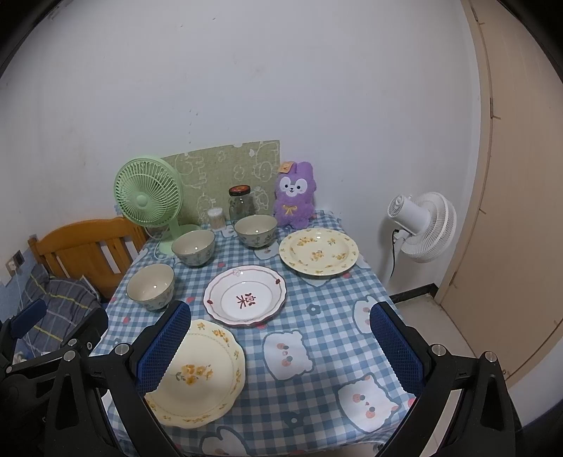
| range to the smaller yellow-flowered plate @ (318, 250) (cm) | 58.7 |
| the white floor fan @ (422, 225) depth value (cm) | 66.8 |
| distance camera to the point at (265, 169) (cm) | 71.6 |
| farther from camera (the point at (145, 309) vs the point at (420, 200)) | point at (420, 200) |
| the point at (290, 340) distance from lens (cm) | 36.4 |
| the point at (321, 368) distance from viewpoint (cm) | 31.2 |
